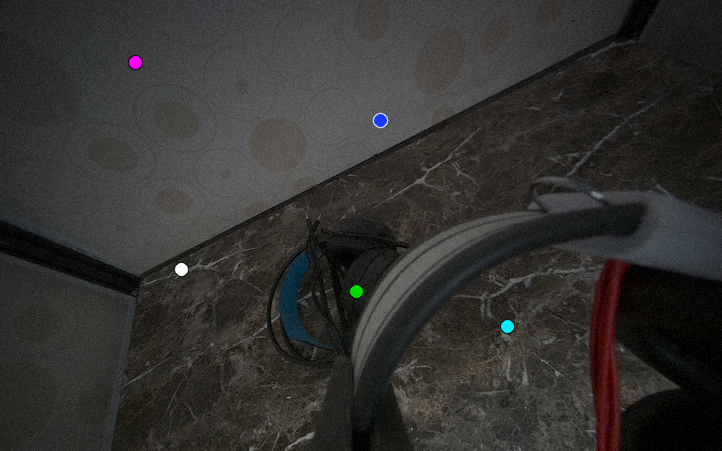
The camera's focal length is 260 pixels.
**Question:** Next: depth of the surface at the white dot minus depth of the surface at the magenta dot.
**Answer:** 19.3 centimetres

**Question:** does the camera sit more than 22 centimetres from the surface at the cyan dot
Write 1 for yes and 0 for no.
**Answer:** 1

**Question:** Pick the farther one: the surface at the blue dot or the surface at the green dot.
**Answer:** The surface at the blue dot

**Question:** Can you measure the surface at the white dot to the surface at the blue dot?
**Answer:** 49.7 centimetres

